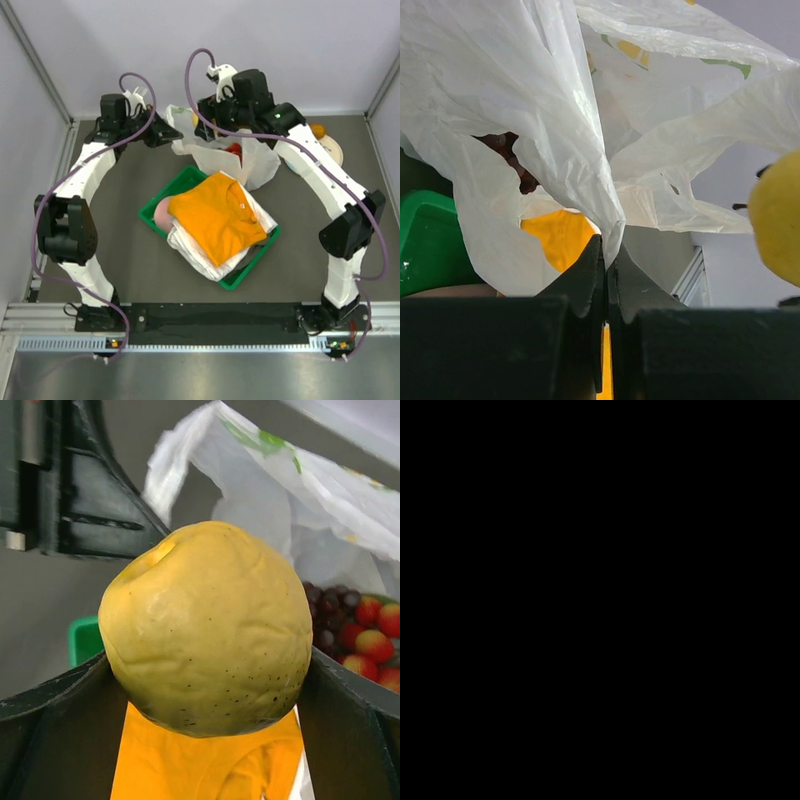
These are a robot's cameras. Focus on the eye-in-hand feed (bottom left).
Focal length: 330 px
lens-to-yellow fruit at column 209, row 625 distance: 90 millimeters
farther item, pixel column 195, row 700 vs pixel column 398, row 535: Pixel column 398, row 535
real distance pixel column 398, row 535 to the yellow fruit at column 209, row 625: 140 millimeters
range pixel column 176, row 656 to pixel column 230, row 545: 37 millimeters
depth at pixel column 166, row 772: 316 millimeters
depth to pixel column 230, row 545: 99 millimeters
camera-to-pixel column 163, row 579 distance: 92 millimeters
pixel column 176, row 656 distance from viewpoint: 90 millimeters
